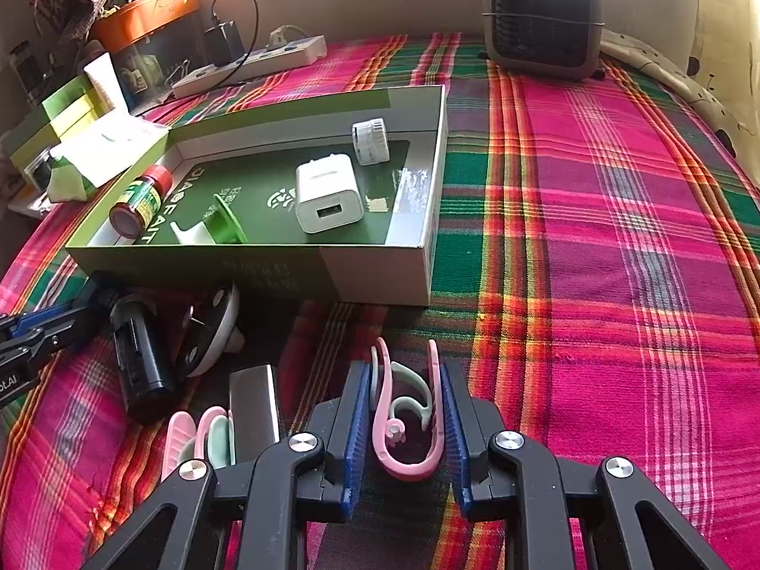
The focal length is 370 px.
So how far is the plaid cloth near (622, 292) from the box near (243, 156)? Measure in millimeters. Answer in JSON. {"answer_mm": 271}
So how far is the white charger near (325, 191) from the pink-and-white U-shaped clip near (388, 426)? Measure in millimeters. Answer in JSON. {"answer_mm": 116}
How far into the scene is the pink-and-white U-shaped clip near (388, 426), counting from the camera? Measure in millimeters. Answer in JSON. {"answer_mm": 107}
Determine the physical width of the white charger near (325, 191). Measure in millimeters. Answer in JSON. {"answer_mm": 31}
If you measured from the camera, would the box near (243, 156) or the white charger near (325, 191) be closer? Answer in JSON. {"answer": "white charger"}
How much distance separates the camera from the plaid cloth near (622, 292)? Measure in millimeters. Answer in JSON. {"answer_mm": 140}
